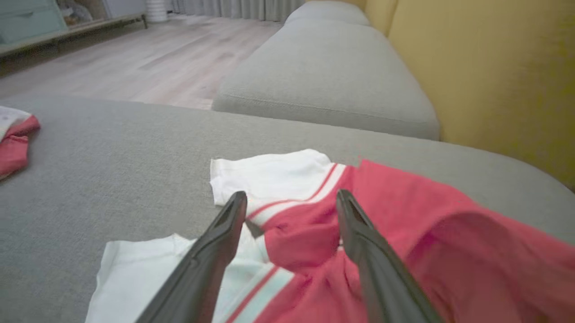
From the camera's point of view, is the point at [89, 68] more than 80 cm away? (yes/no)
yes

Where along the depth axis is the point at [270, 169], counting from the camera, in cm? Number only.
25.0

Which of the two, the point at [208, 49] or the point at [469, 151], is further from the camera?
point at [208, 49]

Say whether the point at [353, 85] sits closer to the lens than the point at [411, 189] does. (yes/no)
no

Depth estimate for the point at [207, 266], please. In cm, please. Number only.
6.8

